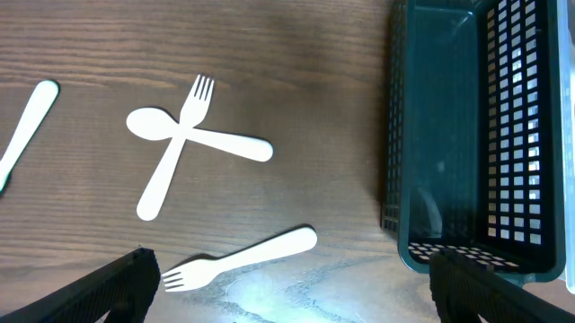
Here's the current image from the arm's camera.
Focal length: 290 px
Query: Give the horizontal offset in the image from the fingertips to the white spoon at column 42, row 98. Measure in centimetres.
Result: 26.6 left
Query: Does the fork at column 192, row 274 lie closer than 10 centimetres to the tips of the claw? (yes/no)
Result: no
Query: In 3D, how far are the fingertips from the teal basket at column 473, row 193? Measure in centimetres. Leave out the unit.
Result: 29.3
Query: Report the distance the white spoon at column 42, row 98 lies ahead of the fingertips along the gripper's heading. Measure in centimetres. Leave out the unit.
Result: 23.8
